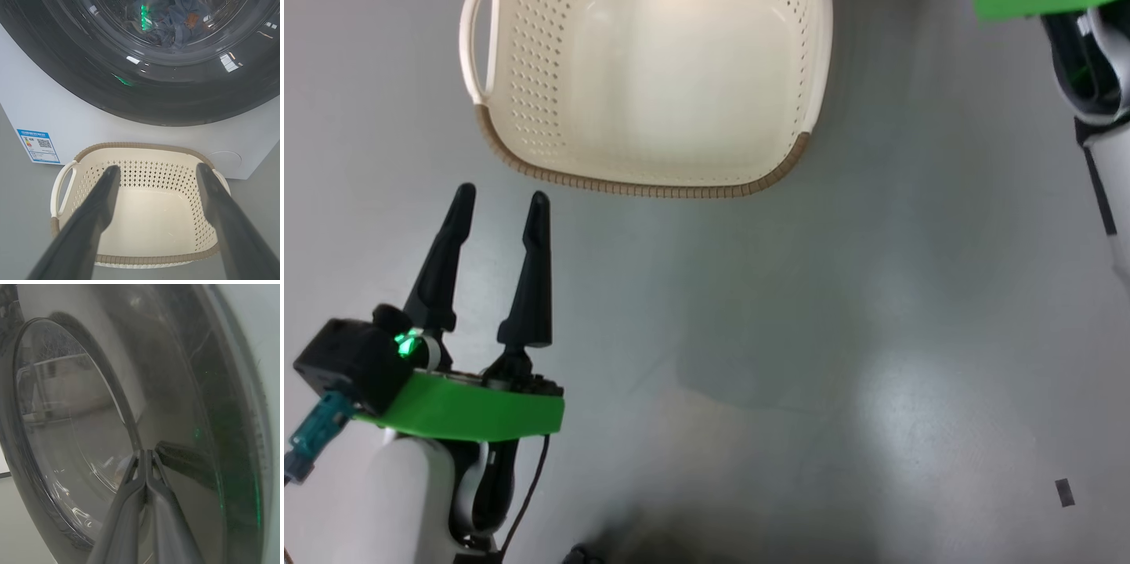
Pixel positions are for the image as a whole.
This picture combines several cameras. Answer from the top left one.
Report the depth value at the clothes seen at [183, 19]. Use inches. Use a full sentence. Along the camera's viewing axis, the clothes seen at [183, 19] is 14 in out.
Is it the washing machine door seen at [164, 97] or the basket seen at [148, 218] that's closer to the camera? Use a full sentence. Of the washing machine door seen at [164, 97] and the basket seen at [148, 218], the camera is closer to the washing machine door.
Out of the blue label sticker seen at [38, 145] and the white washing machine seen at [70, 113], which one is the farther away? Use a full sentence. When the blue label sticker seen at [38, 145] and the white washing machine seen at [70, 113] are compared by camera distance, the farther is the blue label sticker.
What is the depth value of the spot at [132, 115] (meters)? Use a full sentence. The camera sees the spot at [132, 115] at a depth of 0.32 m.
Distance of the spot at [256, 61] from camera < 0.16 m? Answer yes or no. no
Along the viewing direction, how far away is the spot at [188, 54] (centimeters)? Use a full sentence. The distance between the lens and the spot at [188, 54] is 31 cm.
